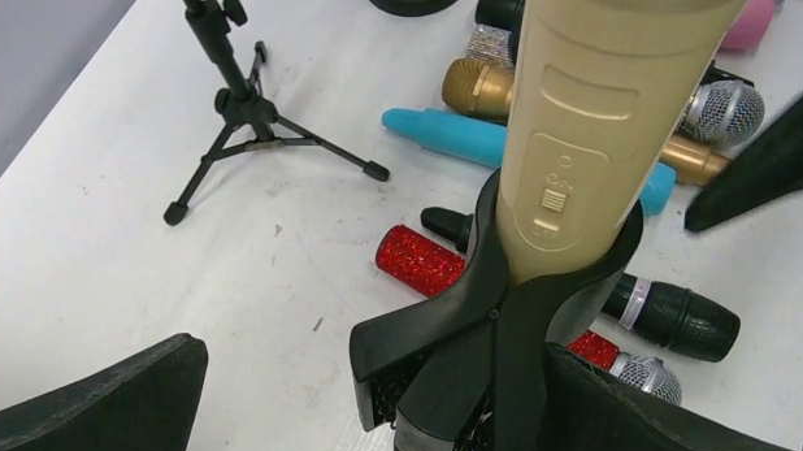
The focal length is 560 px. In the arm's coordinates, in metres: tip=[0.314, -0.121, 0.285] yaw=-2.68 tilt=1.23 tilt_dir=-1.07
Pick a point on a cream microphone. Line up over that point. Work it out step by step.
Cream microphone: at (624, 26)
Going straight down, the gripper lands at: (425, 439)
Offset right in the image ~ 0.060 m
Offset up in the image ~ 0.053 m
Image right, in the arm's axes = (cos(yaw), sin(yaw)) = (cos(-2.68), sin(-2.68)) = (-0.895, -0.445)
Image up, in the arm's axes = (-sin(yaw), cos(yaw)) = (0.445, -0.895)
Move = offset right * image right + offset up * image up = 0.060 * (-0.895, -0.445) + 0.053 * (0.445, -0.895) = (-0.030, -0.074) m
Goal = tip + move = (0.314, -0.121) + (-0.030, -0.074) = (0.284, -0.195) m
Distance to move = sqrt((-0.030)**2 + (-0.074)**2) = 0.080 m
Lined up before the move (within 0.02 m)? 0.080 >= 0.02, so no
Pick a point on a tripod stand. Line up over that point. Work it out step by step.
Tripod stand: at (241, 104)
Going straight down, the gripper lands at: (425, 439)
Offset right in the image ~ -0.134 m
Offset up in the image ~ 0.247 m
Image right, in the arm's axes = (cos(yaw), sin(yaw)) = (cos(-2.68), sin(-2.68)) = (-0.895, -0.445)
Image up, in the arm's axes = (-sin(yaw), cos(yaw)) = (0.445, -0.895)
Move = offset right * image right + offset up * image up = -0.134 * (-0.895, -0.445) + 0.247 * (0.445, -0.895) = (0.230, -0.161) m
Goal = tip + move = (0.314, -0.121) + (0.230, -0.161) = (0.544, -0.282) m
Distance to move = sqrt(0.230**2 + (-0.161)**2) = 0.281 m
Lined up before the move (within 0.02 m)? 0.281 >= 0.02, so no
